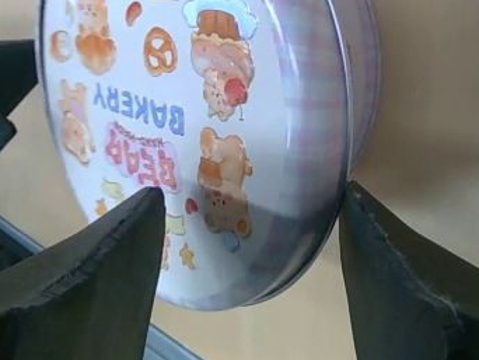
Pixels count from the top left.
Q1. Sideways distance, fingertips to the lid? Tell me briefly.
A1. About 0.015 metres left.

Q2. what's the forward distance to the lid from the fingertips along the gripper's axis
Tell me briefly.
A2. The lid is 0.023 metres ahead.

